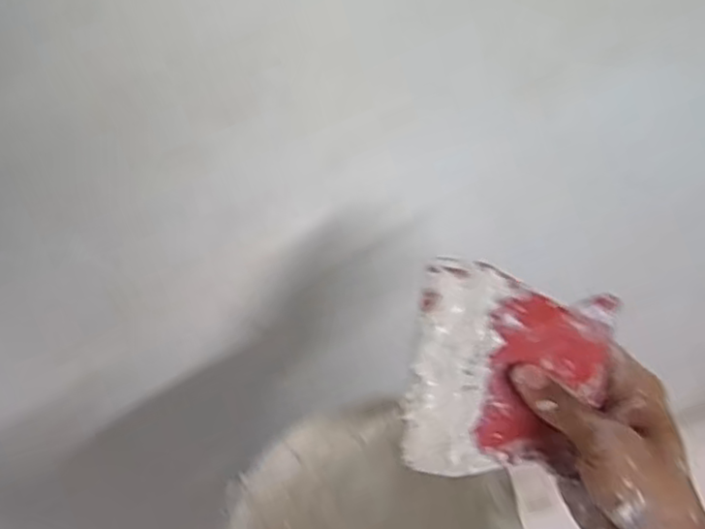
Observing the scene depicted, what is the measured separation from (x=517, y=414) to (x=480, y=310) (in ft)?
0.206

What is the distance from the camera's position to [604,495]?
13.09 inches

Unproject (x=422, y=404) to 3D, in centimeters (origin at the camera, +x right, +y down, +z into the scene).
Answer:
(4.0, 8.3, 38.2)

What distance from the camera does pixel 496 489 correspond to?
41.8 centimetres

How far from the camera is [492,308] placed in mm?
375

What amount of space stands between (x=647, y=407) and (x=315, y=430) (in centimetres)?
21.2

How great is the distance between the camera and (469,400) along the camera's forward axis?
376 millimetres

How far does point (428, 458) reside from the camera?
38.5 centimetres

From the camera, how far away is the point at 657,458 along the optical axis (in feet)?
1.092

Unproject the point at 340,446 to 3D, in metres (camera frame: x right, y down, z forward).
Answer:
(-0.010, 0.140, 0.491)

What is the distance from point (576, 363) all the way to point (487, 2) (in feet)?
3.146

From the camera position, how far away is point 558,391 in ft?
1.167

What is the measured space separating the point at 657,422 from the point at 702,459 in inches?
52.03

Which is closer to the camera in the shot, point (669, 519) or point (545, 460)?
point (669, 519)

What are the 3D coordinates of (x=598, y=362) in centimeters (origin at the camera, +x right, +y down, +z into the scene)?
(13.2, 5.5, 36.7)

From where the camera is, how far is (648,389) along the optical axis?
0.358 metres

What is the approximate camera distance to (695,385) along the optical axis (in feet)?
4.851

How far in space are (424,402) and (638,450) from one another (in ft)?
0.364

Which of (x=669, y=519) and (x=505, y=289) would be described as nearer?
(x=669, y=519)

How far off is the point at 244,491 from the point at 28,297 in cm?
23.5
